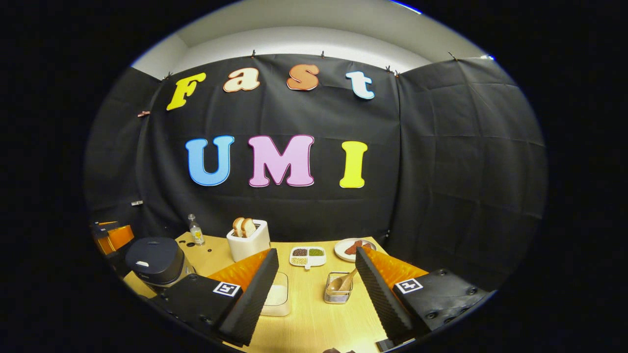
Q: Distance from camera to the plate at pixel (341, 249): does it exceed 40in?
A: No.
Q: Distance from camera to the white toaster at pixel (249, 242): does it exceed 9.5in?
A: Yes.
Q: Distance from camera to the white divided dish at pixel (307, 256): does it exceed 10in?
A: Yes.
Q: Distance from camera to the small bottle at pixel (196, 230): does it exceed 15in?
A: Yes.
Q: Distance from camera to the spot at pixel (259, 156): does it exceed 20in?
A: Yes.
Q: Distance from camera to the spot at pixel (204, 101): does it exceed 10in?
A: Yes.
